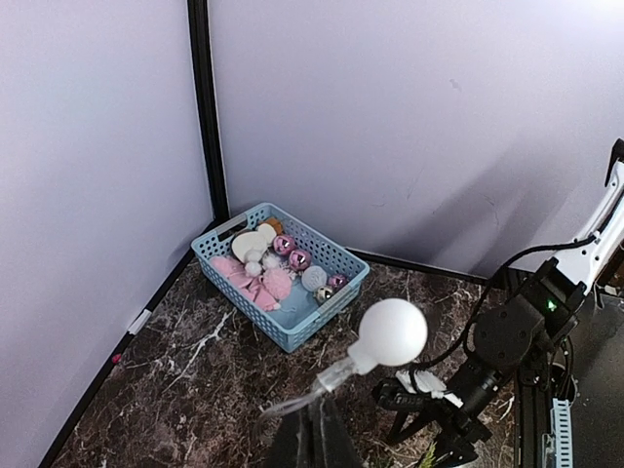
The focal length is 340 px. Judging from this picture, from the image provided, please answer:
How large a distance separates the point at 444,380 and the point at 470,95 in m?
0.504

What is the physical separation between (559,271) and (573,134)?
0.369 metres

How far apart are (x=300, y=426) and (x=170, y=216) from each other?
2.195 feet

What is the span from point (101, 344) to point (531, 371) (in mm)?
799

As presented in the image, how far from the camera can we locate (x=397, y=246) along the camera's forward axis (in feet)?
2.543

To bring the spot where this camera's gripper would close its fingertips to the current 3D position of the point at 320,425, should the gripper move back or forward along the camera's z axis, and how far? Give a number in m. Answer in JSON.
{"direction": "back", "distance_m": 0.017}

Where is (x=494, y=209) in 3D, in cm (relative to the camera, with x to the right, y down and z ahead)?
(40.6, -5.5, 63.2)

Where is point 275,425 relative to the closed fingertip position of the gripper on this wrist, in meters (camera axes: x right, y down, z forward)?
(-0.046, 0.236, 0.360)

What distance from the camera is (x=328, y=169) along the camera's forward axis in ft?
2.327

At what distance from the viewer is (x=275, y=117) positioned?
0.669 m

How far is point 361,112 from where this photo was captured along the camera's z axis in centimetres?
60.7

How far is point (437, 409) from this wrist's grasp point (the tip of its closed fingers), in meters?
0.293

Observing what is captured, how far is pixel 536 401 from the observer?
44.7 cm

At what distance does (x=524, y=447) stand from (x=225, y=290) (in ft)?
2.000

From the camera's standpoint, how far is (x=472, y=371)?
316mm

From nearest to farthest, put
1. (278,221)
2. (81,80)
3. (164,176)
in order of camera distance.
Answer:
1. (81,80)
2. (164,176)
3. (278,221)

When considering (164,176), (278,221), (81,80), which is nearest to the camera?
(81,80)

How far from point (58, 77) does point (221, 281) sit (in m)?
0.445

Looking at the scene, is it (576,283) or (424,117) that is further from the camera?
(424,117)

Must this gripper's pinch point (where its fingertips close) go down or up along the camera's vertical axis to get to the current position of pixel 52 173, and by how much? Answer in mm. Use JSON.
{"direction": "up", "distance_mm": 140}

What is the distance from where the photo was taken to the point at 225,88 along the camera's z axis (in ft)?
2.158

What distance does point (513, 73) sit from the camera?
458 millimetres

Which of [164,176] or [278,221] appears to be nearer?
[164,176]

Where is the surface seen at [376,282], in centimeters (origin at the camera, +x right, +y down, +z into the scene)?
(15.2, 9.8, 68.2)

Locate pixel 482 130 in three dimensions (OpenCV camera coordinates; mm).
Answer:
(333, -196, 544)

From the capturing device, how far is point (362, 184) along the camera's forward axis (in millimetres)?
707

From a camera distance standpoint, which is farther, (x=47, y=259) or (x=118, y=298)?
(x=118, y=298)
